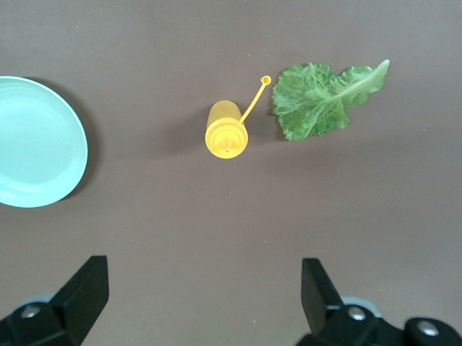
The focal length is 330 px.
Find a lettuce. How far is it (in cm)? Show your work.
Pixel: (311, 97)
Edge pixels: (274, 103), (367, 99)
Span in pixels = √((367 - 274)² + (103 - 99)²) = 93 px
True span ≈ 13.7 cm
Depth = focal length · true span / span in pixels = 330 · 13.7 / 93 = 48.6 cm
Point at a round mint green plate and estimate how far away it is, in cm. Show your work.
Pixel: (21, 144)
Edge pixels: (21, 77), (21, 206)
Span in pixels = 206 - 77 = 129 px
True span ≈ 19.9 cm
Depth = focal length · true span / span in pixels = 330 · 19.9 / 129 = 50.9 cm
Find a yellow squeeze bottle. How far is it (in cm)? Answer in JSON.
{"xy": [226, 135], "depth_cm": 35.8}
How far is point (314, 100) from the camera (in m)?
0.481
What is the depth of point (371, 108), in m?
0.509
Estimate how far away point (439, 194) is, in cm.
55.5
